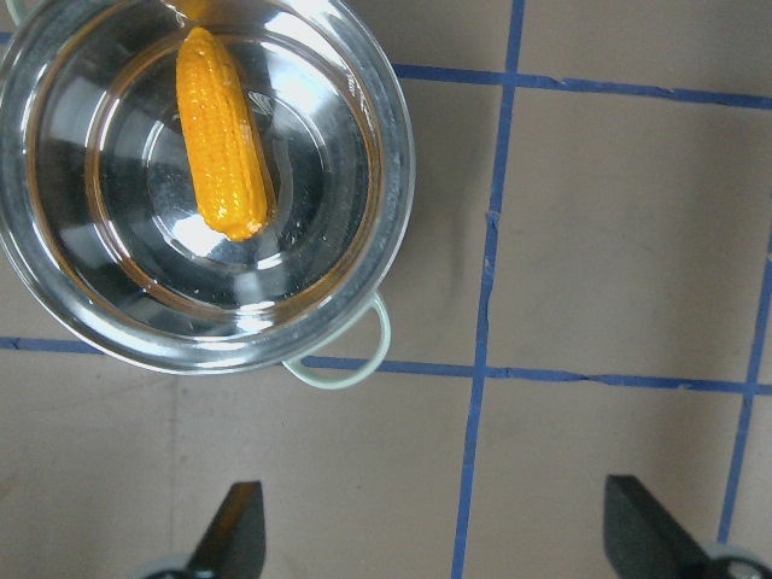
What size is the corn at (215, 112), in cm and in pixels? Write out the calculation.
Real size ~ 13.6 cm
Edges: (197, 27), (244, 239)
Apparent size = sqrt((244 - 197)**2 + (239 - 27)**2) = 217 px
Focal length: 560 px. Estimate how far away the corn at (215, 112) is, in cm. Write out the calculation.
Depth = focal length * real size / apparent size = 560 * 13.6 / 217 = 35.1 cm
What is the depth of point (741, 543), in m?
0.497
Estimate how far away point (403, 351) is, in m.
0.464
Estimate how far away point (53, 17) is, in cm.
30.8
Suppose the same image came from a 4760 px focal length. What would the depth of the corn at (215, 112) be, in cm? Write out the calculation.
Depth = focal length * real size / apparent size = 4760 * 13.6 / 217 = 298.3 cm
